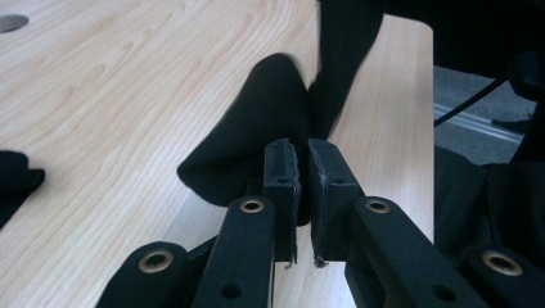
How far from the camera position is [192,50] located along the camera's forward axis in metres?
0.335

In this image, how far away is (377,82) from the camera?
31.2 centimetres

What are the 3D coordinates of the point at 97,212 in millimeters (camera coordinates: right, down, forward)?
(-126, 42, 199)

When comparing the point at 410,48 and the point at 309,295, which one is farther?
the point at 410,48

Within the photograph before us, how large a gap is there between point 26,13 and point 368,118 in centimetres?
46.1

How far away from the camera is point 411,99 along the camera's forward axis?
0.971 feet

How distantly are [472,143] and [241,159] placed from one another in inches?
50.83

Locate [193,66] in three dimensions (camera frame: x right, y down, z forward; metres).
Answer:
(-0.090, -0.100, 0.315)

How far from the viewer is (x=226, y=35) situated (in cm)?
36.2

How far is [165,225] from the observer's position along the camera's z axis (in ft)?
0.640

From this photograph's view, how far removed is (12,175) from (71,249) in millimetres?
67

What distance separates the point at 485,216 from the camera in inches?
9.56

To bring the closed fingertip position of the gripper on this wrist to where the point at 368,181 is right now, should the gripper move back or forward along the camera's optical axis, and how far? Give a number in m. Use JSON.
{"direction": "forward", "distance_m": 0.113}

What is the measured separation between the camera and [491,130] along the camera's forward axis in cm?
115.4

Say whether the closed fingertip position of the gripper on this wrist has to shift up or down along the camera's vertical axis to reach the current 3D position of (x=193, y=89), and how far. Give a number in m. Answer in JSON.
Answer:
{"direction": "up", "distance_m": 0.075}

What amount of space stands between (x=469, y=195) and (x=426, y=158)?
6.3 centimetres

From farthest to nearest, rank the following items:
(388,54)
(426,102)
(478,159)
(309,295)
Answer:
(478,159)
(388,54)
(426,102)
(309,295)

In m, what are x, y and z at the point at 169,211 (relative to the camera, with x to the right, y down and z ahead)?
(-0.075, 0.041, 0.202)

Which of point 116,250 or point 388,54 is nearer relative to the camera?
point 116,250

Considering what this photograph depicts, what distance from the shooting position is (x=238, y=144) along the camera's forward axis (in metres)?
0.101

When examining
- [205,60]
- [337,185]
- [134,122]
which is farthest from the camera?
[205,60]

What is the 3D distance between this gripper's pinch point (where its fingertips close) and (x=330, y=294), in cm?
10.2

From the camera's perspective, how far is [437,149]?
28.7 cm

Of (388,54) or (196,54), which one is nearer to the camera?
(196,54)

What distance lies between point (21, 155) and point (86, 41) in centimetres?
20.3

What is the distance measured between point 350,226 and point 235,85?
0.819ft

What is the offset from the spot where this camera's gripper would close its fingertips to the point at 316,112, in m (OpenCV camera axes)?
(0.009, -0.025, 0.006)
